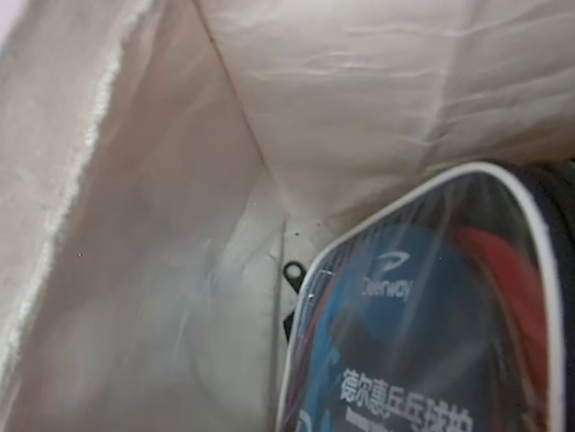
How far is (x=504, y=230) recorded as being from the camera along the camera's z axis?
162mm

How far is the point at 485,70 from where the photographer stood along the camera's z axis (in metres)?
0.180

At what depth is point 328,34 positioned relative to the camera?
0.164m

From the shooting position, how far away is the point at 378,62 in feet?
0.576

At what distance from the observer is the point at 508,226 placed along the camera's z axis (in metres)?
0.161
